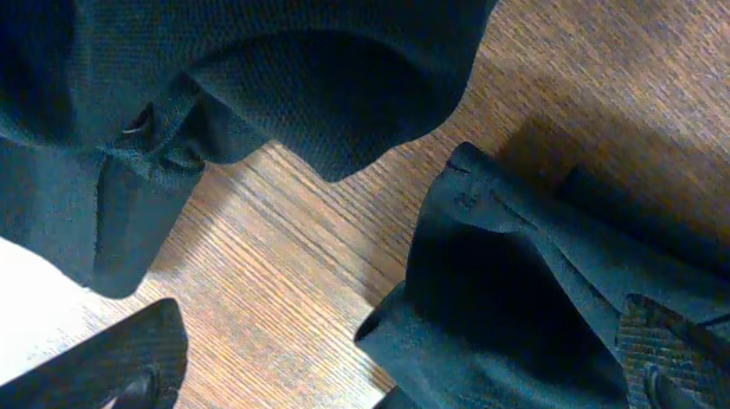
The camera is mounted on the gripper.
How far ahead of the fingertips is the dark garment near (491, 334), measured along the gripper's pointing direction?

0.9 in

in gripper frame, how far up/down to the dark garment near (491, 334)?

1.2 in down

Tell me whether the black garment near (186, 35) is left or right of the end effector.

left

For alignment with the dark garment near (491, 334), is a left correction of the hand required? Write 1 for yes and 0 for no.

0

